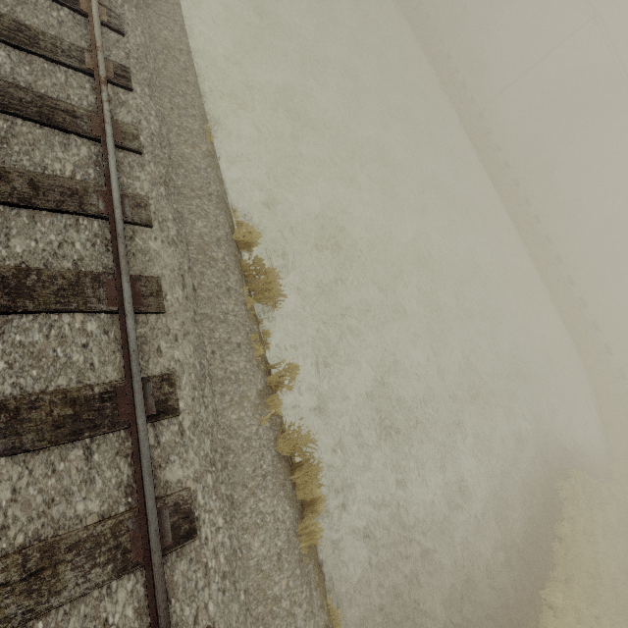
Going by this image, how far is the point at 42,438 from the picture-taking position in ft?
10.3

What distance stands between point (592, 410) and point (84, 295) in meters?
25.8

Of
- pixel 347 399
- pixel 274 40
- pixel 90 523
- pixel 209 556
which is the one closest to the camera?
pixel 90 523

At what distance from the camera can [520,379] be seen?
14062 mm

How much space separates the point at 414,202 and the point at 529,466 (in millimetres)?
11788

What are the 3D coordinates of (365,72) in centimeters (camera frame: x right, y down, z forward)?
(299, -1405, 1823)

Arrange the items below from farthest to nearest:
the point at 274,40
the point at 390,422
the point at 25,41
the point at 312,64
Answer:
the point at 312,64, the point at 274,40, the point at 390,422, the point at 25,41

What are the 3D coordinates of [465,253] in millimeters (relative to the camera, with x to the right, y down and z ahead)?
(7966, -3171, 16500)

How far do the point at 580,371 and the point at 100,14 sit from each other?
28.4m

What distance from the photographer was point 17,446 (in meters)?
3.00

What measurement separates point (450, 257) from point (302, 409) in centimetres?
1188

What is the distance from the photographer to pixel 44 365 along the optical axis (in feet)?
11.1

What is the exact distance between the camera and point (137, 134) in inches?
205

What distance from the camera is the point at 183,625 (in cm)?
329

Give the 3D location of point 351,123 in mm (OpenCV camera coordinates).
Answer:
(1722, -8699, 14312)

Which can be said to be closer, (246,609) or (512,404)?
(246,609)

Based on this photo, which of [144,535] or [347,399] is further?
[347,399]

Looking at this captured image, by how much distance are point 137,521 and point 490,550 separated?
8870 millimetres

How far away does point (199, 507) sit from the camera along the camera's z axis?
3.79m

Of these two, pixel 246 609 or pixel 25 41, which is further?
pixel 25 41

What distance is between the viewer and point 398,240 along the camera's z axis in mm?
12391
